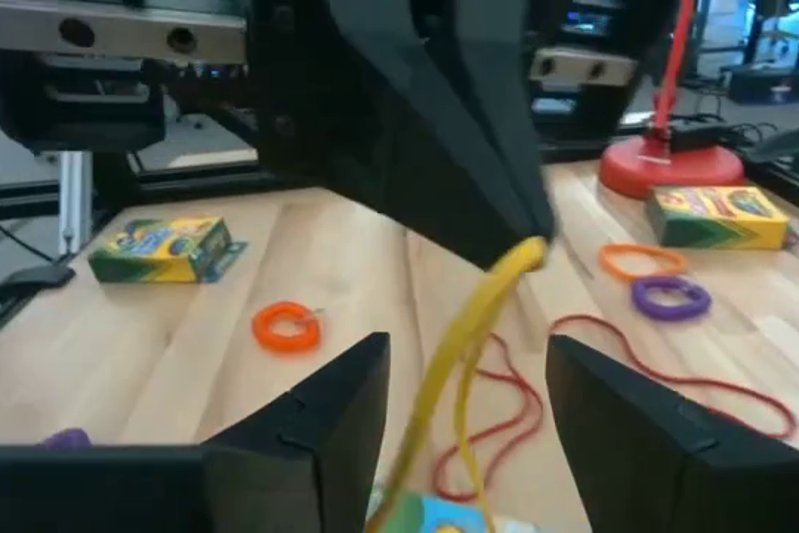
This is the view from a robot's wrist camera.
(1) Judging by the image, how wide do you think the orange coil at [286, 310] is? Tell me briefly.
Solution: The orange coil at [286, 310] is approximately 5.1 cm in width.
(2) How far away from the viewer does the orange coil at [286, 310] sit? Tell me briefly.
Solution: The estimated depth of the orange coil at [286, 310] from the camera is 37.1 cm.
